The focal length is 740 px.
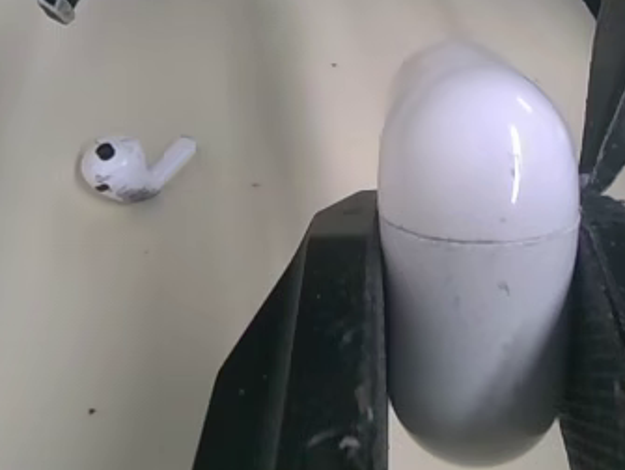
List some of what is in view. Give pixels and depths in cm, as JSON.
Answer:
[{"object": "held case", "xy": [476, 265], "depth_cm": 6.8}]

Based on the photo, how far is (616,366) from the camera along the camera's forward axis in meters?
0.061

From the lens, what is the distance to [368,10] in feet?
0.895

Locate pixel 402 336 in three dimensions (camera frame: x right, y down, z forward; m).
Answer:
(0.009, 0.010, 0.074)

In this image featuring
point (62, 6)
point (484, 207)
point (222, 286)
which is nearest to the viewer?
point (484, 207)

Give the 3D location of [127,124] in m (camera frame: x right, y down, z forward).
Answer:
(-0.050, -0.030, 0.204)

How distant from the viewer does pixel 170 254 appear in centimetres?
18.1

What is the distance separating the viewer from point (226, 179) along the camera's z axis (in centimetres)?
20.1

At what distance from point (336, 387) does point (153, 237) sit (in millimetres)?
127

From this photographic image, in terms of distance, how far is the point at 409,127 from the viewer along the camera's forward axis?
0.240 ft

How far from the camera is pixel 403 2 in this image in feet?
0.931

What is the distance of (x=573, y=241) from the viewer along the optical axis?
7.0cm

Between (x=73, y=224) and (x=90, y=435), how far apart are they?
0.052 m

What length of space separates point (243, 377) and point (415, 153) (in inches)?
1.03

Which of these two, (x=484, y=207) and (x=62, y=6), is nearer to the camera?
(x=484, y=207)

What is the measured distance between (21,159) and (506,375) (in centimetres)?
15.1

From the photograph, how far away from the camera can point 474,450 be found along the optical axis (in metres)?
0.074
